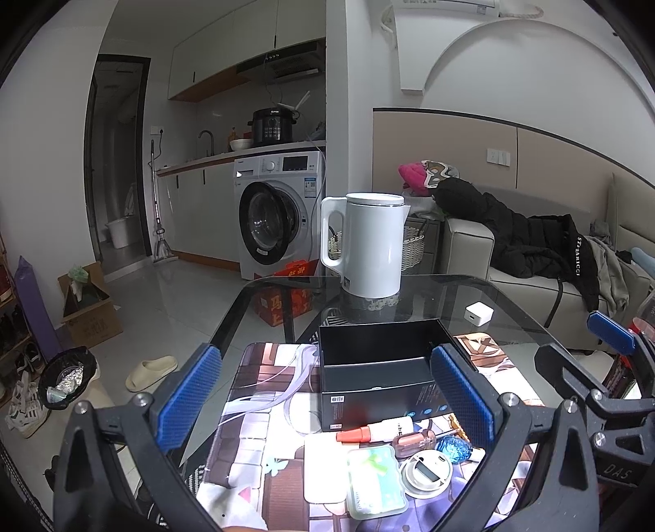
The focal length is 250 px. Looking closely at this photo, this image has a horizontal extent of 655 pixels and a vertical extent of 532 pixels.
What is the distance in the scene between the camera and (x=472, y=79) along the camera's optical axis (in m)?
1.142

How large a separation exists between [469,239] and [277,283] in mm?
732

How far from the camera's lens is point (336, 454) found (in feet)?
0.718

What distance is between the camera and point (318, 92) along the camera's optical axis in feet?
5.224

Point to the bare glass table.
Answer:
(531,327)

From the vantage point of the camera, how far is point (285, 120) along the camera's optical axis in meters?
1.401

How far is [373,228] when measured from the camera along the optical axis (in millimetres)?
518

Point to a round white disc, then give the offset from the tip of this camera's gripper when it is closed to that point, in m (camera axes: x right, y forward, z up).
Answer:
(426, 470), offset (0.099, 0.044, -0.160)

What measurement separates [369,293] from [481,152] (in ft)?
4.824

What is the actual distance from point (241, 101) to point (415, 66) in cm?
155.0

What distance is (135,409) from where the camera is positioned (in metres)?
0.055

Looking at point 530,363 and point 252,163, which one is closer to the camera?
point 530,363

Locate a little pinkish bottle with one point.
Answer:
(413, 440)

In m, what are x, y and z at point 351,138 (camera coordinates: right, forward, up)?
(0.131, 1.180, 0.700)

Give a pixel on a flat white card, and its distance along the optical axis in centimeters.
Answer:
[325, 467], 20.3 centimeters

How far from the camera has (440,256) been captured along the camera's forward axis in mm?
1234

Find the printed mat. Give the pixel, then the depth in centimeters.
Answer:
(261, 409), 27.5 centimeters

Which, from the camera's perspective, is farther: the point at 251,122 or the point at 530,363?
the point at 251,122

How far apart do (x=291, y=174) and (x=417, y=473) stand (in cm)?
136.6

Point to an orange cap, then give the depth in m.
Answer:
(353, 435), 0.227 m

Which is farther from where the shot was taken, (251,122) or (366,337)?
(251,122)

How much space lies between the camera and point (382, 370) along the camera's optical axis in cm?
33.9

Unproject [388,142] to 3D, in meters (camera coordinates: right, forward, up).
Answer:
(0.436, 1.549, 0.905)
